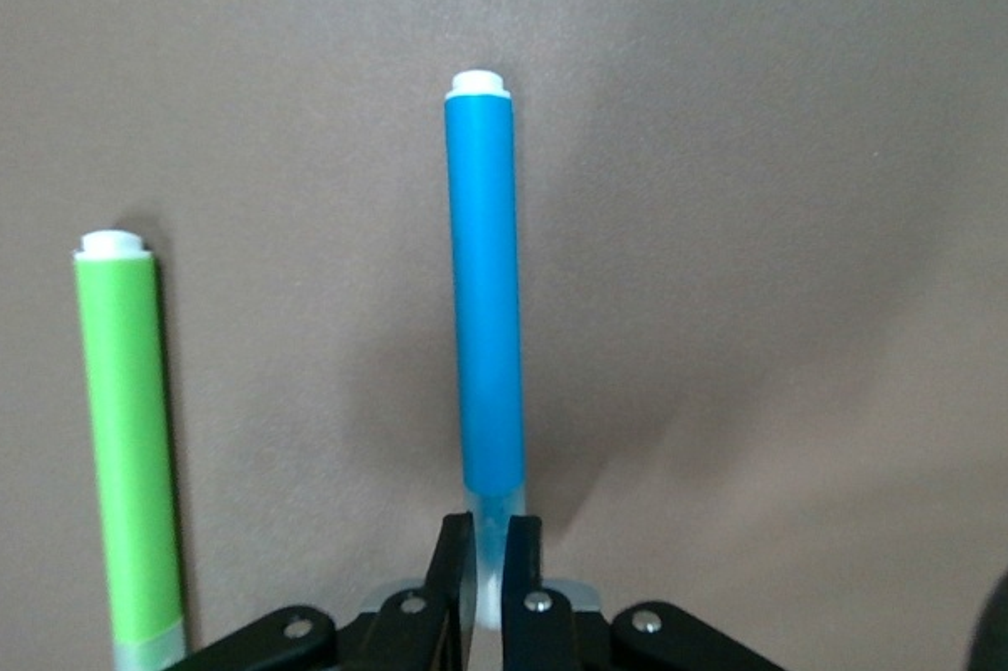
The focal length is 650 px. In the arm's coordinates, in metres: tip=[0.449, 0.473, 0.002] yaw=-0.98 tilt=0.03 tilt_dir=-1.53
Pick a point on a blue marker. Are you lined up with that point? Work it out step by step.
Blue marker: pixel (483, 296)
Going straight down, the gripper lands at: (491, 546)
Gap right in the image ≈ 0.001 m
Gap up in the image ≈ 0.066 m
Image right, in the arm's axes = (cos(yaw), sin(yaw)) = (cos(-0.98), sin(-0.98)) = (0.557, -0.830)
Image up, in the arm's axes = (-sin(yaw), cos(yaw)) = (0.830, 0.557)
Move = gap right · image right + gap up · image up = 0.001 · (0.557, -0.830) + 0.066 · (0.830, 0.557) = (0.055, 0.036) m
New position = tip + move = (0.449, 0.473) + (0.055, 0.036) = (0.504, 0.509) m
Distance to move = √(0.055² + 0.036²) = 0.066 m
Lined up (within 0.02 m)? 0.066 ≥ 0.02, so no
